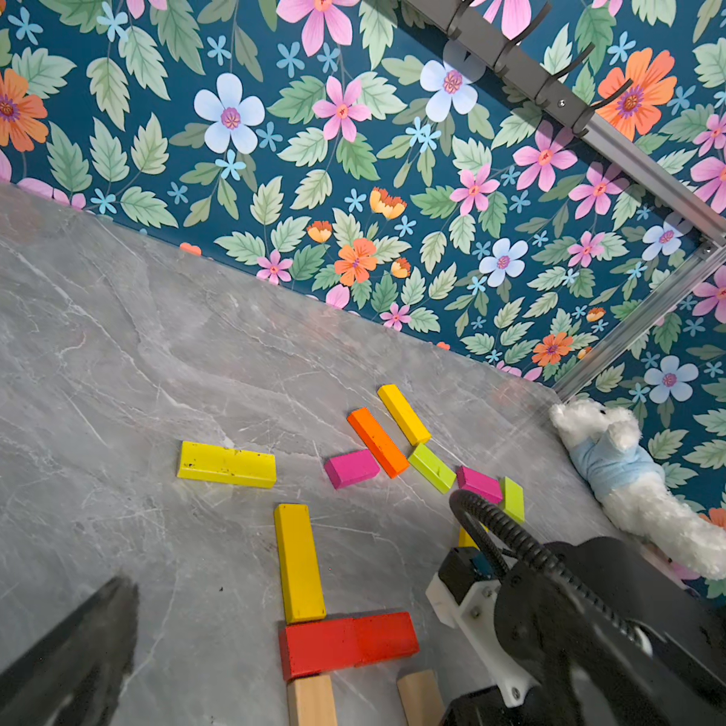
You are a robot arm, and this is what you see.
If you want to line up with the yellow bar, is it a left or a right move?
Hmm, left.
Robot, how far forward along the gripper's pointing direction is the yellow bar from your fingertips? A rough figure will do.
Approximately 17 centimetres.
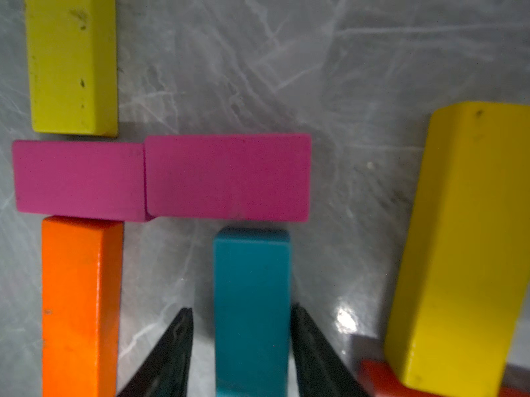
If you want to line up with the orange block @ [82, 306], is it a left or a right move?
Hmm, left.
Robot, how far forward along the gripper's pointing direction is the magenta block @ [228, 177] from your fingertips? A rough figure will do.
Approximately 1 centimetre.
